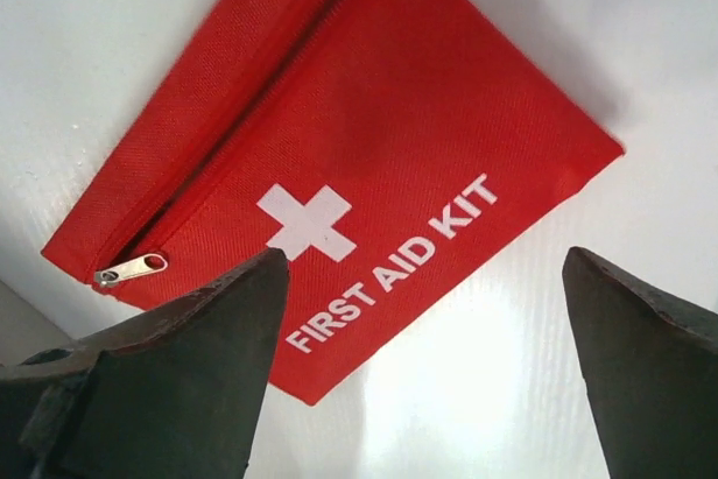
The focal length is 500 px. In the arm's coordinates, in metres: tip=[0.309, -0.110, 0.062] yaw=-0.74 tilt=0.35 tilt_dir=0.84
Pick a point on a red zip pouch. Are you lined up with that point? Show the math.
Red zip pouch: at (356, 138)
Going straight down, the gripper lands at: (425, 185)
Offset right in the image: about -0.024 m
Offset up in the image: about 0.020 m
Image right, in the arm's axes = (cos(yaw), sin(yaw)) = (cos(-0.74), sin(-0.74)) = (0.738, -0.674)
Image up, in the arm's axes = (-sin(yaw), cos(yaw)) = (0.674, 0.738)
Move = offset right * image right + offset up * image up = -0.024 * (0.738, -0.674) + 0.020 * (0.674, 0.738) = (-0.004, 0.031) m
Target = tip + move = (0.309, -0.110) + (-0.004, 0.031) = (0.305, -0.079) m
Length of the move = sqrt((-0.004)^2 + 0.031^2) = 0.031 m
Lined up (within 0.02 m)? 0.031 >= 0.02, so no
